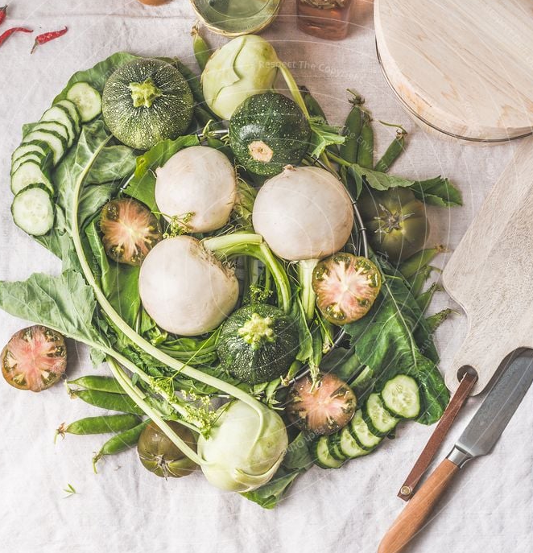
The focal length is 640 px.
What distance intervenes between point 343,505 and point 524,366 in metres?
0.29

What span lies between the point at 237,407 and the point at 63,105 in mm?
440

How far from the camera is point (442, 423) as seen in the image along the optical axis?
0.77 m

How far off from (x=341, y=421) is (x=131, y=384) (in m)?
0.26

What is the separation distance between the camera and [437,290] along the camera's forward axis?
2.64ft

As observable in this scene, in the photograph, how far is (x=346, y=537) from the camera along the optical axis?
0.80 meters

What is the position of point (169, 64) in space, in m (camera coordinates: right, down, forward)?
(-0.12, -0.26, 0.79)

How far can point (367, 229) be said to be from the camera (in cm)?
79

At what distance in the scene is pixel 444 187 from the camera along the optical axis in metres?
0.81

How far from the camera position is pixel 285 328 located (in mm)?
732

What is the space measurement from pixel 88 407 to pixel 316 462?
298 mm

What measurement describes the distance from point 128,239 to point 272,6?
0.35 meters

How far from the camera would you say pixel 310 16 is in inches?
32.6

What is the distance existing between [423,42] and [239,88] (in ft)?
0.73

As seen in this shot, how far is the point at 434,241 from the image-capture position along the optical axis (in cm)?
81

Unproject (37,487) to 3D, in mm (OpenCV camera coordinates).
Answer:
(-296, 272, 814)

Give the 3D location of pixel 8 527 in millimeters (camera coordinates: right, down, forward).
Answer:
(-333, 324, 812)

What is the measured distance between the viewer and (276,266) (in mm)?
749
